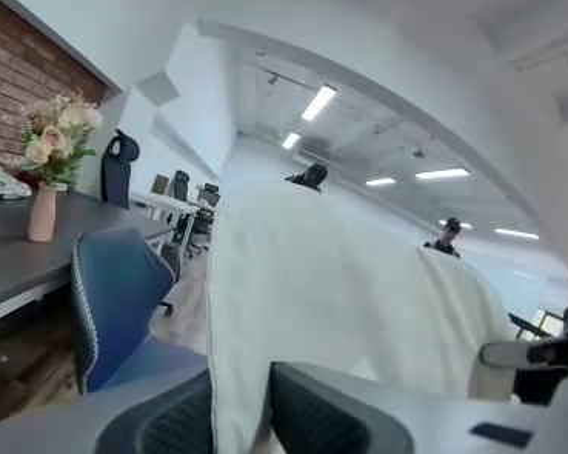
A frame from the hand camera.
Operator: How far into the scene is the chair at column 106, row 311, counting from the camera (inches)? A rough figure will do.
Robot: 16 in
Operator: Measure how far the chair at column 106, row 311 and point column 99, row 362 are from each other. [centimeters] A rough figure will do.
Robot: 14 cm
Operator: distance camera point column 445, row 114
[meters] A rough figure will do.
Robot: 1.65 m
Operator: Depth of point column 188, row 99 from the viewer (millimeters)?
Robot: 2290 mm
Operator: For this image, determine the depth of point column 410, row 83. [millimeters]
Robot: 1581 mm
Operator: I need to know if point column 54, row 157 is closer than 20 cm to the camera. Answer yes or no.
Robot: No
